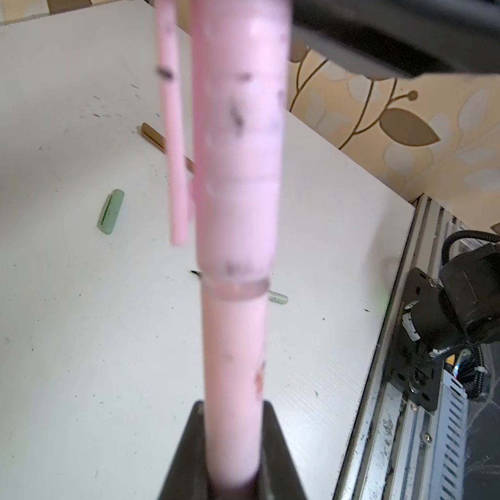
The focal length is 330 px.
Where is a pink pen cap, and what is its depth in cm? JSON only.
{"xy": [239, 117], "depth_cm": 4.4}
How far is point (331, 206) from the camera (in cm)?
54.2
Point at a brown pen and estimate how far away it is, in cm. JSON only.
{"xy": [153, 136], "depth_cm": 47.4}
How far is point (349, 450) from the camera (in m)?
0.34
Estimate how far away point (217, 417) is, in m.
0.06
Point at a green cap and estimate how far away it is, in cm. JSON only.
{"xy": [112, 212], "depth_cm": 38.5}
